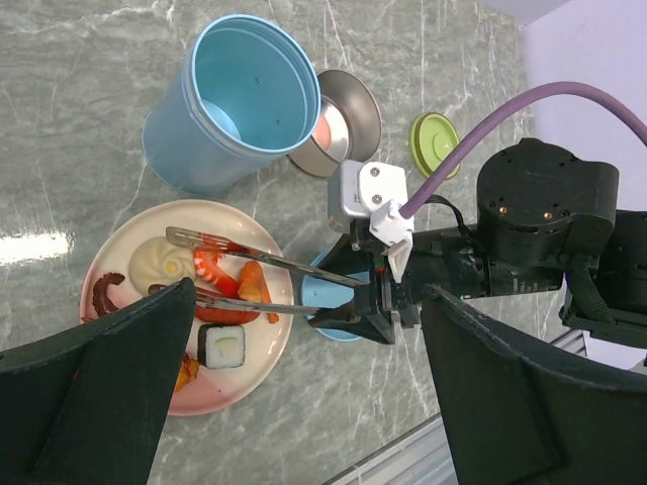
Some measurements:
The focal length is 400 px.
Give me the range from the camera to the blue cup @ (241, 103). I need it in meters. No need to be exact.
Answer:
0.40 meters
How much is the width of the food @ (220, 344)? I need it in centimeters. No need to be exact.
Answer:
4 centimeters
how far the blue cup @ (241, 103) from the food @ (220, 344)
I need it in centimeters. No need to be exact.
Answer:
24 centimeters
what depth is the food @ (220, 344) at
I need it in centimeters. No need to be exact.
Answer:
38 centimeters
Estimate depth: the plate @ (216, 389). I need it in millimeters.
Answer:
396 millimeters
